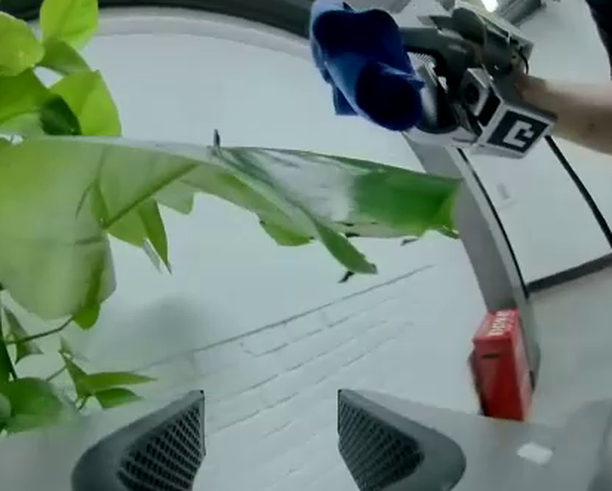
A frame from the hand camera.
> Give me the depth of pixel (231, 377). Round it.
44 cm
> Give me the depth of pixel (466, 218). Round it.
135 cm
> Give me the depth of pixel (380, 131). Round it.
142 cm
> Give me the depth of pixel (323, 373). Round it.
56 cm
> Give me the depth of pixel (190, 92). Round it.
75 cm
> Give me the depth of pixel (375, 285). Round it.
79 cm
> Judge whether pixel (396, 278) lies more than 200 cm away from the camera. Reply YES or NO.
NO
